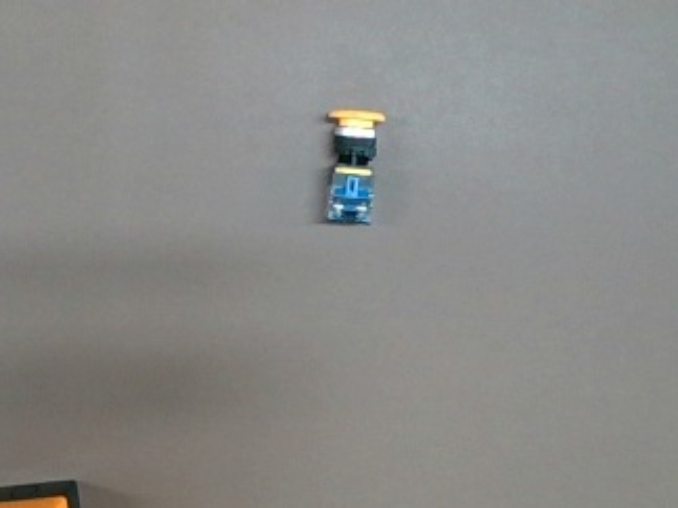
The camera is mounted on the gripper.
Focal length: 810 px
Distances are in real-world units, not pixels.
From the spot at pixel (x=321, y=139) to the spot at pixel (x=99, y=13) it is 17.9 centimeters.
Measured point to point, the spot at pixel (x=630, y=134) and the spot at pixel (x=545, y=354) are 16.9 centimeters apart.
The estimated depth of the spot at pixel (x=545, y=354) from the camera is 60.8 centimeters.
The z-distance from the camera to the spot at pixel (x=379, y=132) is 58.0 centimeters.
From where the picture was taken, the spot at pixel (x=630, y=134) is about 59.2 centimeters away.
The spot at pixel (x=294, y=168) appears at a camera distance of 57.9 centimeters.
